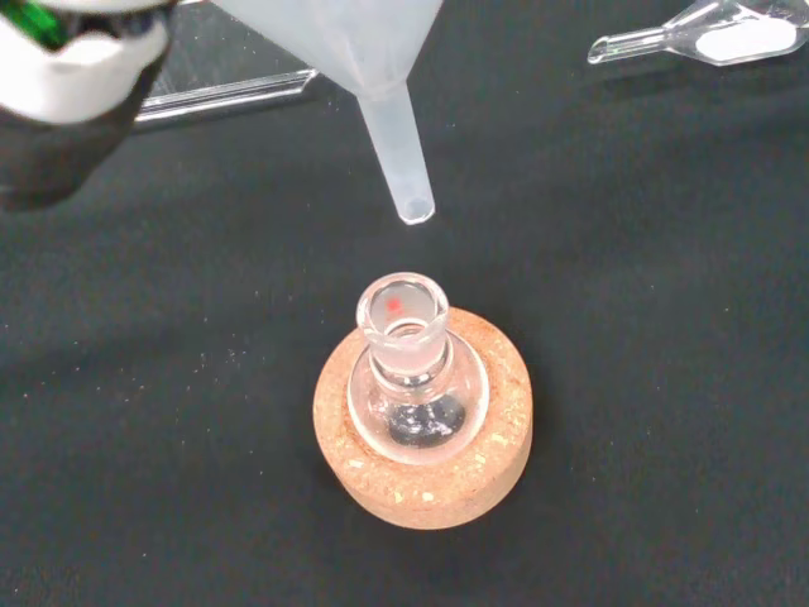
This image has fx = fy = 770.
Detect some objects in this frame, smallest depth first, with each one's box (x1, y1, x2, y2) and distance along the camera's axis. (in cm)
- clear glass flask: [348, 273, 489, 465]; 24.9 cm
- clear glass adapter: [588, 0, 809, 66]; 37.5 cm
- clear glass tray: [137, 0, 317, 126]; 42.7 cm

